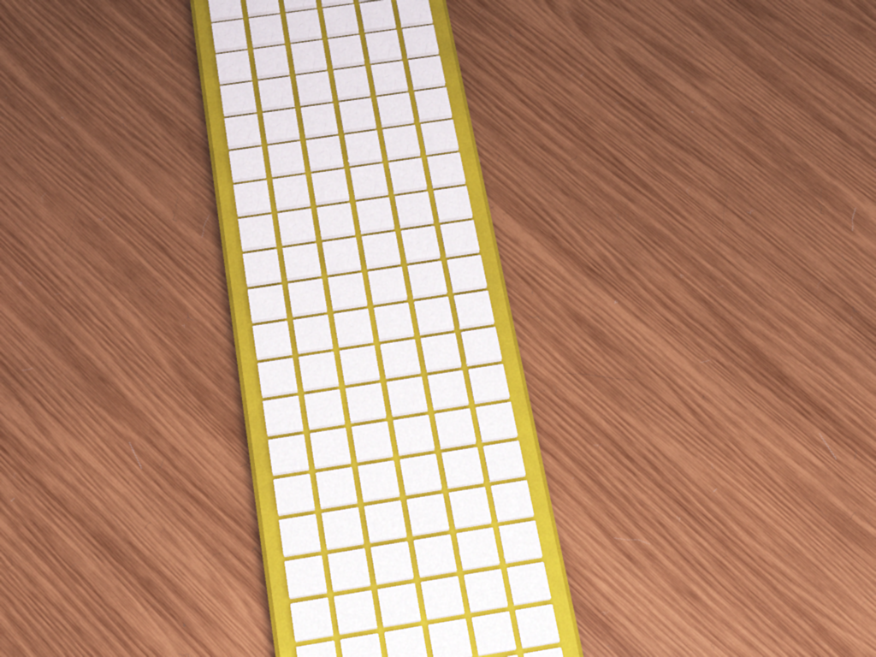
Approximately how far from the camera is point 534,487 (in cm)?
70.5

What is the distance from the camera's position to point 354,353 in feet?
2.39

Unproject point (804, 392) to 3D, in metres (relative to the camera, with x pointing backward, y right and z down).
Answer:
(-0.740, 0.172, 0.030)

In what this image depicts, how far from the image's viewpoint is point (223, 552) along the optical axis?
706 mm

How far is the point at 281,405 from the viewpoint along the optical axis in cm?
71.6

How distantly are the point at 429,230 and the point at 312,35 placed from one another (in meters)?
0.13

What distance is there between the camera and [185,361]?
0.74m

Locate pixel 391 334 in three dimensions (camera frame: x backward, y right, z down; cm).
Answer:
(-73.2, -2.2, 0.3)

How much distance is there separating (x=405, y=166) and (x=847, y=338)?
227 millimetres

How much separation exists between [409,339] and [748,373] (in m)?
0.16

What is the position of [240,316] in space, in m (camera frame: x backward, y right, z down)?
(-0.738, -0.092, -0.006)

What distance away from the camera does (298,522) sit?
694mm

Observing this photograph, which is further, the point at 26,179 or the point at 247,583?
the point at 26,179

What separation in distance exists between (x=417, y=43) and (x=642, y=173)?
13.2 cm

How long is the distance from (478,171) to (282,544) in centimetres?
20.9

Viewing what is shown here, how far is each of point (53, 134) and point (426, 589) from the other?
30.3 centimetres

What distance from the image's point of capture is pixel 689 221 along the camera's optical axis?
0.78 m

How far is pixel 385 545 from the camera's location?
690 mm

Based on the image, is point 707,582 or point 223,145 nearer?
point 707,582

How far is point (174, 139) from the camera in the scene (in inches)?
31.21

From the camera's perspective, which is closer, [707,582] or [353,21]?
[707,582]
